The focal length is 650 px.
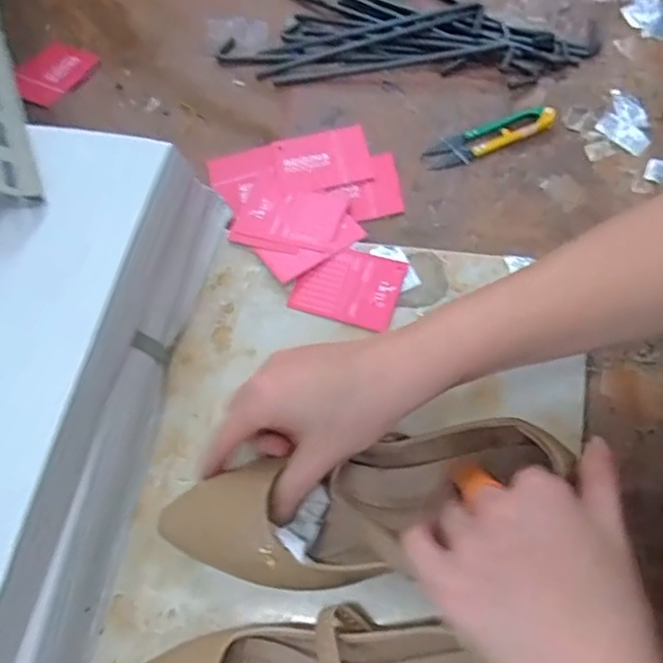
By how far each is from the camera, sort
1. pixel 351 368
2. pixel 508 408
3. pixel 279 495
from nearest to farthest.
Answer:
pixel 351 368 → pixel 279 495 → pixel 508 408

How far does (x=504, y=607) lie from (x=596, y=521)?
5.7cm

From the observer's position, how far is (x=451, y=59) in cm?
52.9

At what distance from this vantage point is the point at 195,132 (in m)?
0.554

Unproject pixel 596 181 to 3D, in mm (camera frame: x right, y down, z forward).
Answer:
(198, -112, 477)

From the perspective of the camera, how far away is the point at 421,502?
1.264ft

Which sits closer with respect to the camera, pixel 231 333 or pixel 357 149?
pixel 231 333

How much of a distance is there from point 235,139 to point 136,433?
0.837 ft

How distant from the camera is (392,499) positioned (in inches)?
15.28

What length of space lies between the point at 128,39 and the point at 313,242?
0.303 meters

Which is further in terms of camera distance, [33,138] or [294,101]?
[294,101]

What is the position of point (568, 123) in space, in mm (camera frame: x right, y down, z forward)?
(183, -161, 496)

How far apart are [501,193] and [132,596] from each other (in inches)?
14.51

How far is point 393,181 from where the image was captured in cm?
49.8

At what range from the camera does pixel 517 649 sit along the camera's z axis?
0.258m

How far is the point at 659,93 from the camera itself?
0.492 meters

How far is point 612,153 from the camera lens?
479 millimetres

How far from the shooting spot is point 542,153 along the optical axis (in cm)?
49.0

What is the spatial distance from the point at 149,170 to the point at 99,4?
31.5cm

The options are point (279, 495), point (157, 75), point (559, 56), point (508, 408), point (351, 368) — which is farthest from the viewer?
point (157, 75)

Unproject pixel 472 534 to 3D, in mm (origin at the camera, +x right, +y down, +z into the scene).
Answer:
(63, 90, 288)

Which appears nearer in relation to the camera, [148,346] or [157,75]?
[148,346]

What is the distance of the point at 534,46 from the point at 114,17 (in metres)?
0.388
